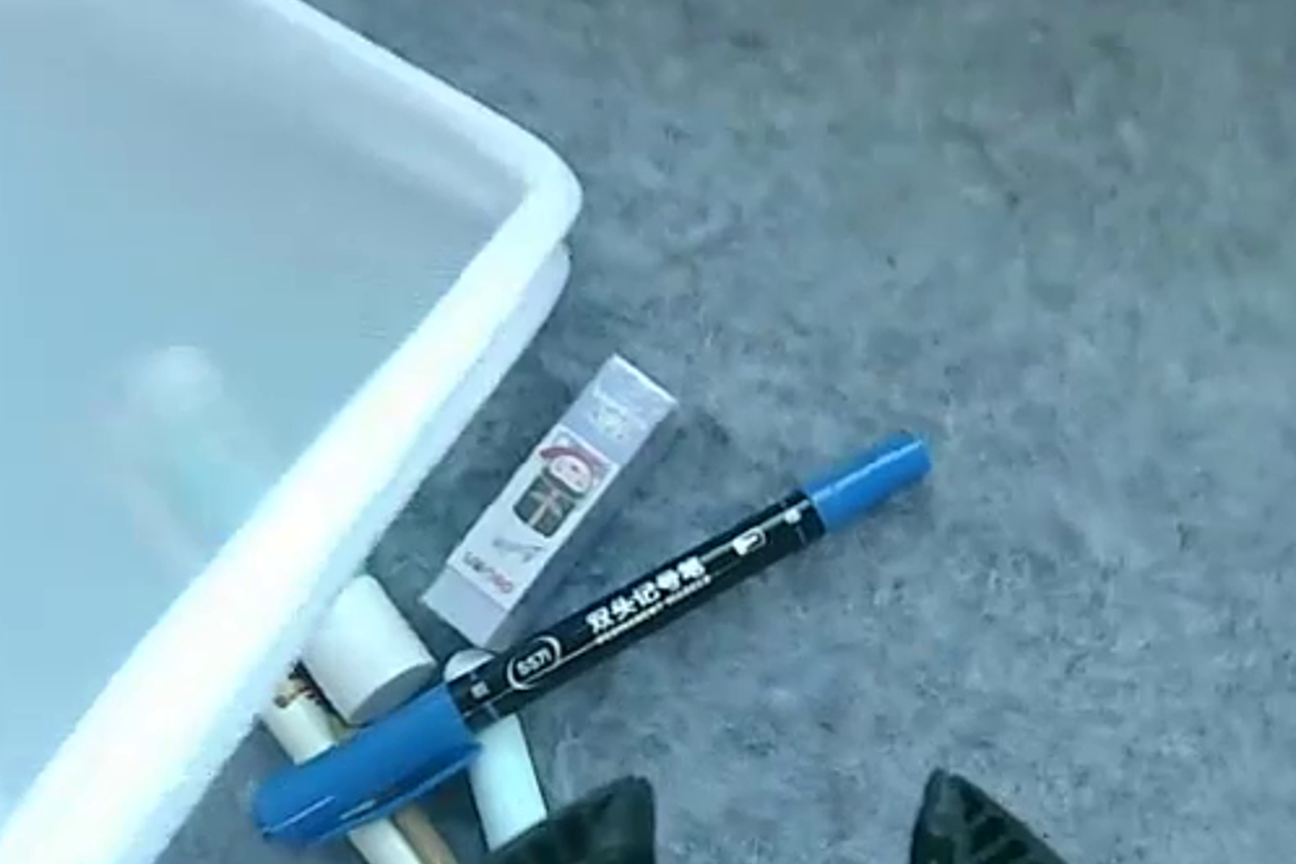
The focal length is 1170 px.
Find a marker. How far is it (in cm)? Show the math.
Location: (417, 745)
Edges: (261, 831), (926, 469)
Apparent size = √((926 − 261)² + (831 − 469)²) = 757 px
Real size ≈ 14.1 cm
Distance = focal length × real size ÷ apparent size = 1170 × 14.1 ÷ 757 = 21.8 cm
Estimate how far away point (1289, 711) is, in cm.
22.3
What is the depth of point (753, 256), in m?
0.246
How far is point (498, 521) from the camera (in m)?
0.225
